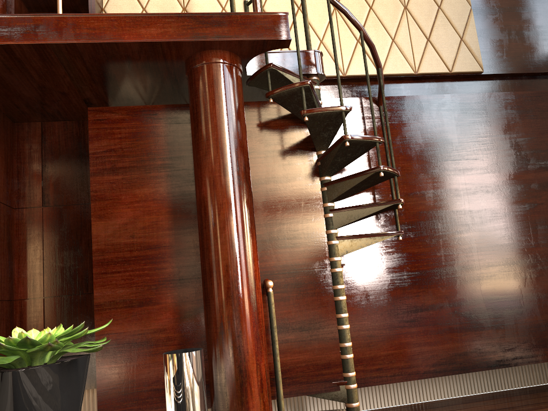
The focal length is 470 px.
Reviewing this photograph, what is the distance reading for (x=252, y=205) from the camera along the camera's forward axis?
2565 mm

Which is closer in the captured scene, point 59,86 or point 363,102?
point 59,86

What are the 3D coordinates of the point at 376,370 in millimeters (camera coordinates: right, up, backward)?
(602, -966, -2786)

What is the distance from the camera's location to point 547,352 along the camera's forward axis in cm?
296

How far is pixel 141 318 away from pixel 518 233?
2411mm

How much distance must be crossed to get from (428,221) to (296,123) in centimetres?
104

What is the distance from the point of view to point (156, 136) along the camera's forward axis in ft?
9.39

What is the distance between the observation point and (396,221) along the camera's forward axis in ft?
9.73

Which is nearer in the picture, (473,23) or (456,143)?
(456,143)

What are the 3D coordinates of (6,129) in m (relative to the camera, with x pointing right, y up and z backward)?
(-1.78, 0.50, -3.16)

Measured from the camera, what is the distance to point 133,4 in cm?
360

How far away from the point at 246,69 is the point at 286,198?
842 millimetres

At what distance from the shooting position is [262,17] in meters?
2.58

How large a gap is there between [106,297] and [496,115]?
275 cm

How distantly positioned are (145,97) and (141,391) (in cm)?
180

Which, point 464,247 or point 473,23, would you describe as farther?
point 473,23

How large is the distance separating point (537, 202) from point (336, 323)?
159 cm

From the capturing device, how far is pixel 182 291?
271cm

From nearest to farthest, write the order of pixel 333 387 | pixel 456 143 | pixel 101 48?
pixel 101 48 < pixel 333 387 < pixel 456 143

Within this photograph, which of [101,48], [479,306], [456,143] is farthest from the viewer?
[456,143]

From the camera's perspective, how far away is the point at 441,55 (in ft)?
12.8

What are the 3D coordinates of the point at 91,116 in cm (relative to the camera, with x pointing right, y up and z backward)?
(-109, 53, -283)

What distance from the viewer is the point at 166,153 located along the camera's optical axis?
2850 mm
